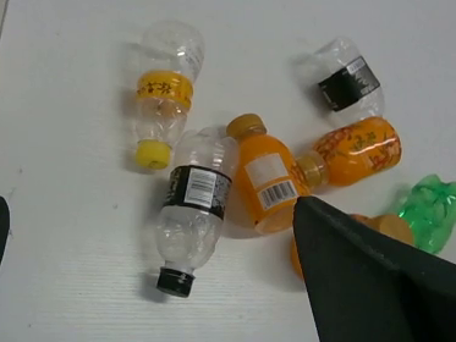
To reach the yellow label, which way would the orange bottle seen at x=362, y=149 need to slide across the image, right or left?
[a] left
[b] right
[a]
Ignoring horizontal offset, is the yellow label down or up from the orange bottle in the frame?
[a] down
[b] up
[b]
